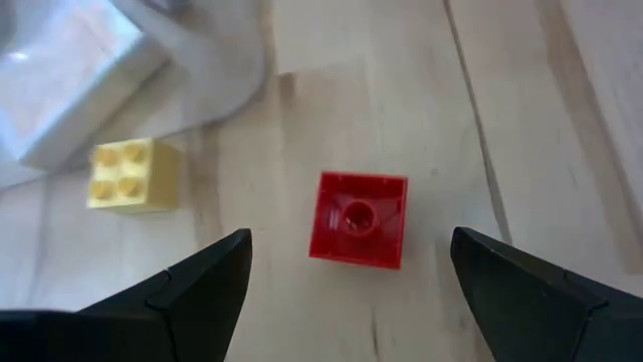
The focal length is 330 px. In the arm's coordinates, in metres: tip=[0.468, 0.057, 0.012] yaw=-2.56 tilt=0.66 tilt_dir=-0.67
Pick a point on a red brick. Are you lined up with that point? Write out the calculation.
Red brick: at (359, 218)
Where the gripper would land if lowered vertically: (357, 242)
Error right in the picture: about 0.001 m
Error up in the picture: about 0.009 m
Picture right, in the arm's axes = (cos(yaw), sin(yaw)) = (cos(-2.56), sin(-2.56)) = (-0.836, -0.549)
Picture up, in the arm's axes = (-sin(yaw), cos(yaw)) = (0.549, -0.836)
Move = error right * picture right + error up * picture up = 0.001 * (-0.836, -0.549) + 0.009 * (0.549, -0.836) = (0.004, -0.008) m
Target = tip + move = (0.468, 0.057) + (0.004, -0.008) = (0.472, 0.049) m
Length of the move = sqrt(0.004^2 + (-0.008)^2) = 0.009 m
Lined up (within 0.02 m)? 0.009 < 0.02, so yes
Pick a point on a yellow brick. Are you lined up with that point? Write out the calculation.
Yellow brick: at (135, 175)
Where the gripper would land if lowered vertically: (357, 242)
Error right in the picture: about -0.100 m
Error up in the picture: about 0.032 m
Picture right, in the arm's axes = (cos(yaw), sin(yaw)) = (cos(-2.56), sin(-2.56)) = (-0.836, -0.549)
Picture up, in the arm's axes = (-sin(yaw), cos(yaw)) = (0.549, -0.836)
Move = error right * picture right + error up * picture up = -0.100 * (-0.836, -0.549) + 0.032 * (0.549, -0.836) = (0.101, 0.028) m
Target = tip + move = (0.468, 0.057) + (0.101, 0.028) = (0.569, 0.085) m
Length of the move = sqrt(0.101^2 + 0.028^2) = 0.105 m
Lined up (within 0.02 m)? 0.105 >= 0.02, so no
